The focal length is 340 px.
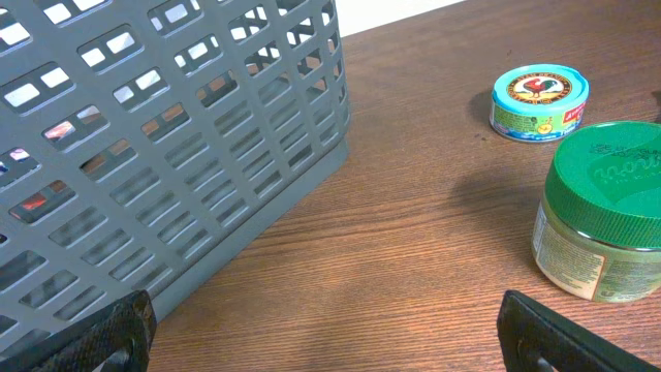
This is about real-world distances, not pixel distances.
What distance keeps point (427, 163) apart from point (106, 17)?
0.258 meters

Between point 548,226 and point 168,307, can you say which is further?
point 168,307

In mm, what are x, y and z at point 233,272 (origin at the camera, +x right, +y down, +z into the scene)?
(-80, 75, 288)

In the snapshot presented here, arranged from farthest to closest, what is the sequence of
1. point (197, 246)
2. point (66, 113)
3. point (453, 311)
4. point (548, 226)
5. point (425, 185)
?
point (425, 185), point (197, 246), point (453, 311), point (548, 226), point (66, 113)

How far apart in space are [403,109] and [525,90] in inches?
4.90

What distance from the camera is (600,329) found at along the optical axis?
0.612 feet

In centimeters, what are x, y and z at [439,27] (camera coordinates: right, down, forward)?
(16.7, -23.4, 49.5)

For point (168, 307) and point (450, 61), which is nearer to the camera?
point (168, 307)

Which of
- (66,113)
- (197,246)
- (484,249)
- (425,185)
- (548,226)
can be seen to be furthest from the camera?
(425,185)

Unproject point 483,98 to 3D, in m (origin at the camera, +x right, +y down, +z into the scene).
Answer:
(0.166, -0.091, 0.354)

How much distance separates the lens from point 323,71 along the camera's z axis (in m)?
0.256

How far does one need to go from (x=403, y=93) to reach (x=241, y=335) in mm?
312

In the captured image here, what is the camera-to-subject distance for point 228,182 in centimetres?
25.3

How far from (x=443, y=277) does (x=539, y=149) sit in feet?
0.489

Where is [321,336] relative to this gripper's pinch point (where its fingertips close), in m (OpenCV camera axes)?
(-0.004, 0.069, 0.134)

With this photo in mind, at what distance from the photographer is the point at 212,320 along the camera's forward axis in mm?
262

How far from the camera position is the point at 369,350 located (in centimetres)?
21.3

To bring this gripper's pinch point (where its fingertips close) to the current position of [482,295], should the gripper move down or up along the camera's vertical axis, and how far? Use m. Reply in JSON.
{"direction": "down", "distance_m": 0.037}

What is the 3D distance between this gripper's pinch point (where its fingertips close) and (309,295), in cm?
16.7

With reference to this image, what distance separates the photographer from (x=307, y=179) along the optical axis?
1.028 ft

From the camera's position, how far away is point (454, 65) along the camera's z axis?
16.27 inches

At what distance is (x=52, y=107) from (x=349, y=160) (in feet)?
0.801

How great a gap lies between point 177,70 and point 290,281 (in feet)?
0.562

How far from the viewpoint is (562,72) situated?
29.5cm

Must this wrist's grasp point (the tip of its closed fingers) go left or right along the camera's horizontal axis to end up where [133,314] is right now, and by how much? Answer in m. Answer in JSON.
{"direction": "left", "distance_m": 0.049}

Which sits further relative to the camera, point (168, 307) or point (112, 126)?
point (168, 307)

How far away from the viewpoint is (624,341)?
0.180 m
